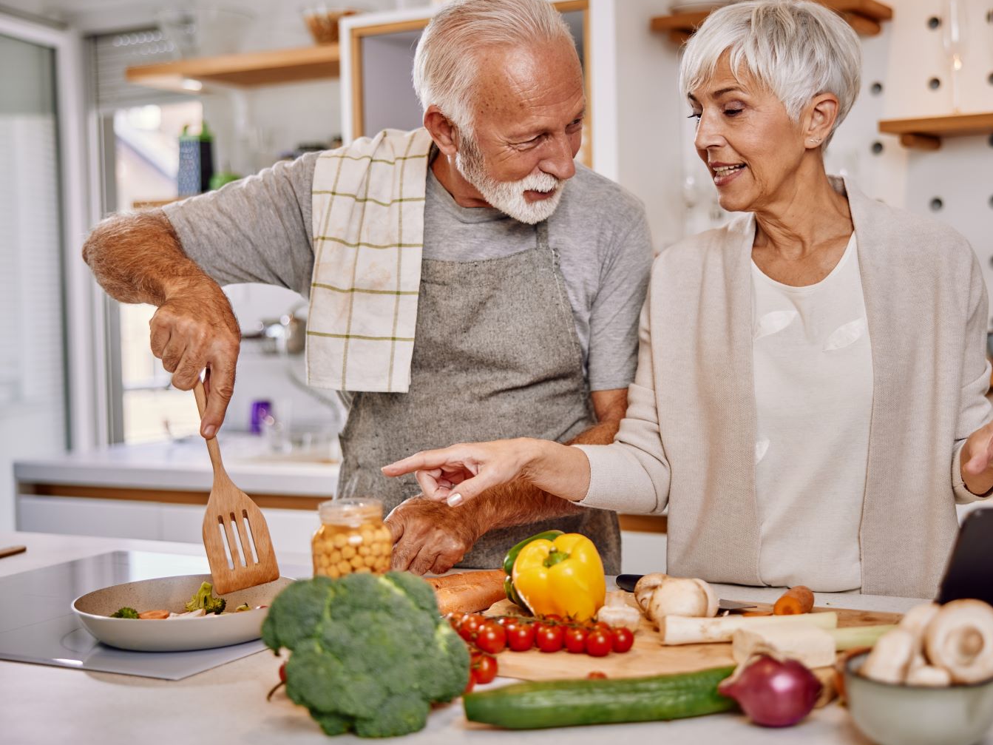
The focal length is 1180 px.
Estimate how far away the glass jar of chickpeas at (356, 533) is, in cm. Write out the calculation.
Edge pixels: (311, 539), (392, 539)
Actual span ≈ 8.5 cm
Span in pixels = 392 - 311 = 81 px
Distance from the camera = focal length × actual span / span in pixels = 1180 × 8.5 / 81 = 123.8 cm
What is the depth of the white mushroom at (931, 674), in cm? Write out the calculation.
Edge pixels: (905, 677), (951, 679)
Actual span ≈ 3.7 cm
Span in pixels = √((951 - 905)² + (679 - 677)²) = 46 px
Distance from the camera = focal length × actual span / span in pixels = 1180 × 3.7 / 46 = 94.9 cm
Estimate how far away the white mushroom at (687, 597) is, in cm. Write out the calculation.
Edge pixels: (648, 605), (718, 597)
Actual span ≈ 8.0 cm
Span in pixels = √((718 - 648)² + (605 - 597)²) = 70 px
Distance from the camera = focal length × actual span / span in pixels = 1180 × 8.0 / 70 = 134.9 cm
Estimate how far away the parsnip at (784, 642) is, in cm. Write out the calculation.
Edge pixels: (732, 641), (835, 646)
Actual span ≈ 10.3 cm
Span in pixels = √((835 - 732)² + (646 - 641)²) = 103 px
Distance from the camera = focal length × actual span / span in pixels = 1180 × 10.3 / 103 = 118.0 cm
